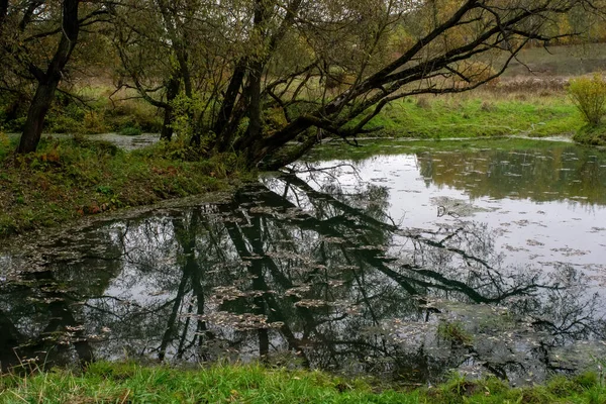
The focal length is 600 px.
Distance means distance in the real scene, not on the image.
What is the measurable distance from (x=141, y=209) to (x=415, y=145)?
55.7ft

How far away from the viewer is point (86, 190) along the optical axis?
12.7 metres

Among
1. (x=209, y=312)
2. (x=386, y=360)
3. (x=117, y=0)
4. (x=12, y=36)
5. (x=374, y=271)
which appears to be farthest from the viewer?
(x=117, y=0)

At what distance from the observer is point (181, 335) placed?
6848 mm

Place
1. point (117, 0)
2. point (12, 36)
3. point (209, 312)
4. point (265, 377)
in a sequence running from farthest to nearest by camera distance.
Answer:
point (117, 0) > point (12, 36) > point (209, 312) > point (265, 377)

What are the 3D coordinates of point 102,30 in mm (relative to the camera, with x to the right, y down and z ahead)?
(-4374, -3735, 13156)

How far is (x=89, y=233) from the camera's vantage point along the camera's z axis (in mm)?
11055

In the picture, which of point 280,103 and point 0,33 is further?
point 280,103

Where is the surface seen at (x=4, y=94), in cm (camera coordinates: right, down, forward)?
(-842, -304, 1702)

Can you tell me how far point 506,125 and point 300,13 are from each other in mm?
20900

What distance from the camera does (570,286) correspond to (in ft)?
27.9

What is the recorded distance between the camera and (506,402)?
4758 millimetres

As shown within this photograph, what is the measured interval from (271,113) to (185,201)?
7416 mm

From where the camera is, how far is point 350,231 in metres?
12.0

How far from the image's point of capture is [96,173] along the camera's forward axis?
13.2m

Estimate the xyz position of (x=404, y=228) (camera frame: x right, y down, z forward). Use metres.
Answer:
(1.99, 0.53, 11.85)

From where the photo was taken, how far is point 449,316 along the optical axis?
24.3 ft

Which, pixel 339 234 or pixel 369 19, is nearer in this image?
pixel 339 234

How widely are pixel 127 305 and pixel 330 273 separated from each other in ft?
9.92

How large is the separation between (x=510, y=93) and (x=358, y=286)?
32.3 m

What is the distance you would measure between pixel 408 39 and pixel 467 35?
335 centimetres

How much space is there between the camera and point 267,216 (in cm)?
1310

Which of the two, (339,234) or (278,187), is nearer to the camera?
(339,234)
